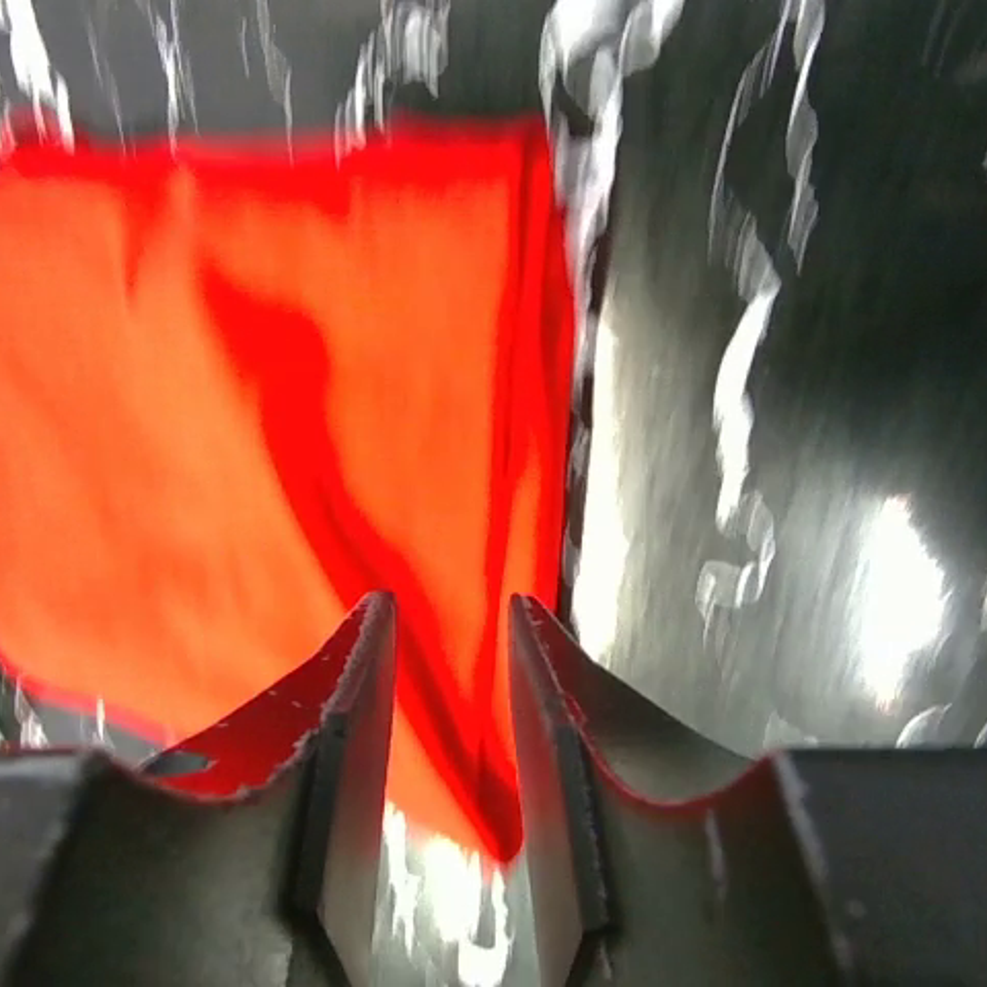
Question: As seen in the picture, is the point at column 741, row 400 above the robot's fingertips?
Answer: Yes.

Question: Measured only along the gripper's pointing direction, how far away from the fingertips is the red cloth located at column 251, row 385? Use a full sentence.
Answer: The red cloth located at column 251, row 385 lies ahead of the gripper tips, along the gripper axis, by 8.4 centimeters.

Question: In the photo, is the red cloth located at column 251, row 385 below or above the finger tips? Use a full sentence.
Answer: The red cloth located at column 251, row 385 appears above the finger tips in the photo.

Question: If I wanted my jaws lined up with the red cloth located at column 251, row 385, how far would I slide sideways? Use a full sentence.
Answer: Laterally, the red cloth located at column 251, row 385 lies away from the gripper tips by 5.4 centimeters left.

